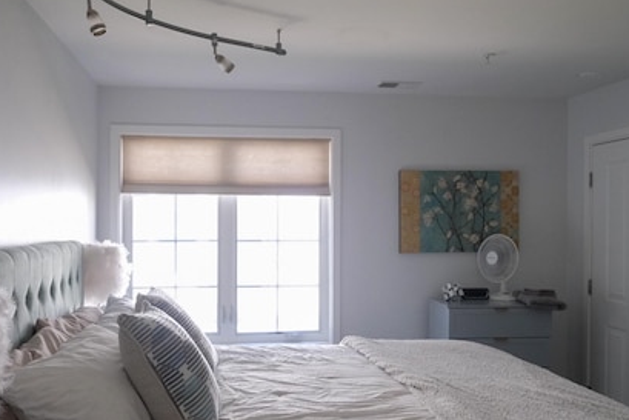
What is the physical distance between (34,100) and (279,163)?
1840 mm

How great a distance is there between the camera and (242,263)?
395 centimetres

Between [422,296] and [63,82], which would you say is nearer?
[63,82]

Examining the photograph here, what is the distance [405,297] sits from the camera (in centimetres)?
403

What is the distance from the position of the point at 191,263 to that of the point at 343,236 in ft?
3.67

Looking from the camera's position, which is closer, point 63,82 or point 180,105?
point 63,82

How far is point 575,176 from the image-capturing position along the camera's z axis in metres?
4.14

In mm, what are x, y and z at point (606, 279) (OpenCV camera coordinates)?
(2021, 484, 3804)

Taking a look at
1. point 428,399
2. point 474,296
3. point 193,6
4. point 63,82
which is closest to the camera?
point 428,399

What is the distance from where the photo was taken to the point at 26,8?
2.35 m

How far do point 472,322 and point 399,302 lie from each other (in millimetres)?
568

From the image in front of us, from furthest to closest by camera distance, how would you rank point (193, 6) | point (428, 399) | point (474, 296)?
point (474, 296) > point (193, 6) > point (428, 399)

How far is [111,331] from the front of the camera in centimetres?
187

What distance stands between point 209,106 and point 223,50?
93 cm

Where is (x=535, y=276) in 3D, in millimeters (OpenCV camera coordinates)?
(1686, 509, 4177)

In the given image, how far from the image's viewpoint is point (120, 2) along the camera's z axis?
2373 mm

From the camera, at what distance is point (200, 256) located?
12.8ft

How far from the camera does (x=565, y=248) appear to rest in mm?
4216

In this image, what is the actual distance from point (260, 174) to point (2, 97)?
2.08 metres

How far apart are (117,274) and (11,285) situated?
1.20 meters

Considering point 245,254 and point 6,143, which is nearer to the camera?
point 6,143

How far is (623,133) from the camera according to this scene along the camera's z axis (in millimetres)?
3661

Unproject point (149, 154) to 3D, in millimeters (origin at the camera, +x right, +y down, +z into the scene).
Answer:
(-1162, -387, 3849)
